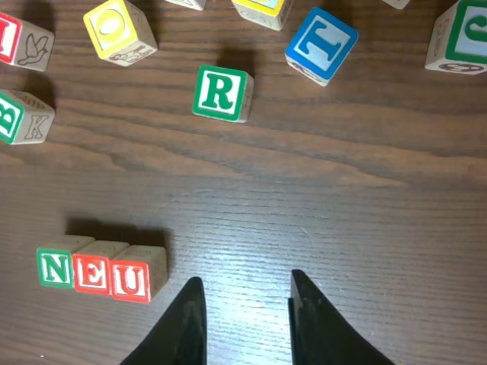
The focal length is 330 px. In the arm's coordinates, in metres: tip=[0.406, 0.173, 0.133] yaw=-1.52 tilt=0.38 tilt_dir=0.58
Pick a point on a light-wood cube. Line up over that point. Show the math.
Light-wood cube: pixel (15, 42)
Where the gripper would land: (278, 210)
Error right in the image ~ -0.174 m
Error up in the image ~ 0.113 m
Image right, in the arm's axes = (cos(yaw), sin(yaw)) = (cos(-1.52), sin(-1.52)) = (0.051, -0.999)
Image up, in the arm's axes = (-sin(yaw), cos(yaw)) = (0.999, 0.051)
Move = error right * image right + error up * image up = -0.174 * (0.051, -0.999) + 0.113 * (0.999, 0.051) = (0.104, 0.180) m
New position = tip + move = (0.406, 0.173) + (0.104, 0.180) = (0.510, 0.353) m
Distance to move = sqrt(0.104**2 + 0.180**2) = 0.208 m
Already lined up (within 0.02 m)? 0.208 >= 0.02, so no
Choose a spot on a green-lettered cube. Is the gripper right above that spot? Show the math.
Green-lettered cube: pixel (225, 84)
Where the gripper would land: (278, 210)
Error right in the image ~ -0.029 m
Error up in the image ~ 0.081 m
Image right, in the arm's axes = (cos(yaw), sin(yaw)) = (cos(-1.52), sin(-1.52)) = (0.051, -0.999)
Image up, in the arm's axes = (-sin(yaw), cos(yaw)) = (0.999, 0.051)
Move = error right * image right + error up * image up = -0.029 * (0.051, -0.999) + 0.081 * (0.999, 0.051) = (0.079, 0.033) m
New position = tip + move = (0.406, 0.173) + (0.079, 0.033) = (0.485, 0.206) m
Distance to move = sqrt(0.079**2 + 0.033**2) = 0.086 m
Lined up (within 0.02 m)? 0.086 >= 0.02, so no
